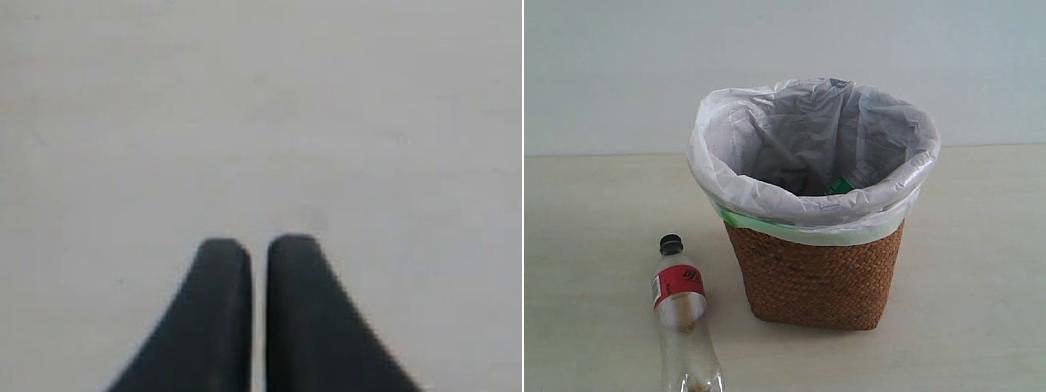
Determine whether pixel column 52, row 178 is located at a distance greater than 0.2 m from the camera. Yes or no?

yes

Pick the farther one: pixel column 477, row 56 or pixel column 244, row 324.

pixel column 477, row 56

Give me the direct distance from pixel column 52, row 178 to pixel column 184, row 390. (in m)

about 0.303 m

From where this photo was taken, how far away is pixel column 184, row 390, in m?

about 0.084 m

the depth at pixel column 54, row 134, in m?

about 0.394 m

For this image, determine the depth of pixel column 152, row 252. (in m)

about 0.349 m

What's the distance from my viewpoint to pixel column 477, row 125, in m?

about 0.382 m

